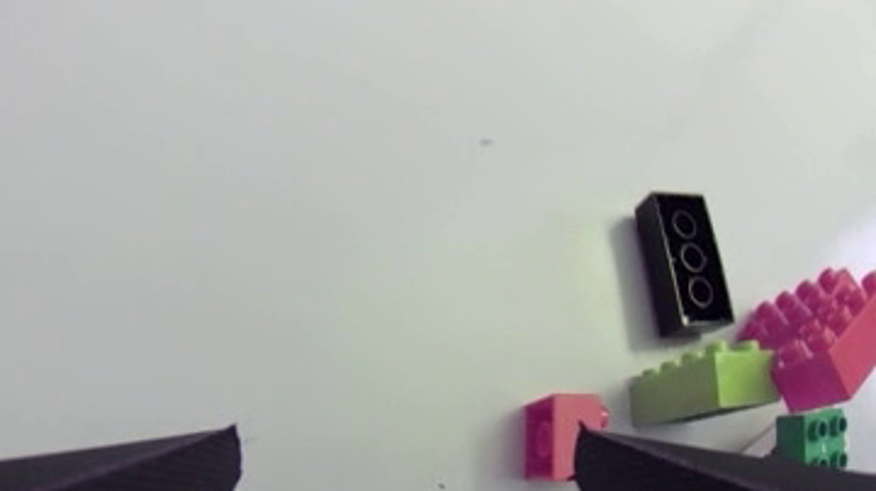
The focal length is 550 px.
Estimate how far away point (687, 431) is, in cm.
22.0
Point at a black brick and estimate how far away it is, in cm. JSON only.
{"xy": [684, 261], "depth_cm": 23.1}
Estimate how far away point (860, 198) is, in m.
0.28
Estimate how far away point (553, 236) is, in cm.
24.1
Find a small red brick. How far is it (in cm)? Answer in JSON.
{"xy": [563, 431], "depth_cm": 18.4}
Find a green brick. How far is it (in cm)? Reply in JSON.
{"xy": [813, 431], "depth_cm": 17.9}
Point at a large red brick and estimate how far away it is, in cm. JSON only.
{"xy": [828, 334], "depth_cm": 14.2}
